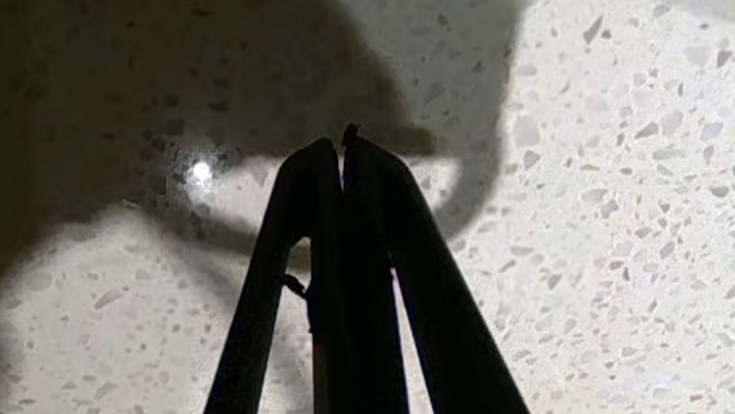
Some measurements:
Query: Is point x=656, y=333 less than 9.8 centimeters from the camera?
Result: No.
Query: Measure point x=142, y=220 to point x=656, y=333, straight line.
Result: About 13.2 centimeters.
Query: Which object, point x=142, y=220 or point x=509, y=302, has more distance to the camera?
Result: Point x=509, y=302.
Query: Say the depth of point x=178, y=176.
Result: About 17.3 centimeters.
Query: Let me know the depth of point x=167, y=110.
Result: About 16.3 centimeters.
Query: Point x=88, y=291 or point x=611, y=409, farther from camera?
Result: Point x=611, y=409.
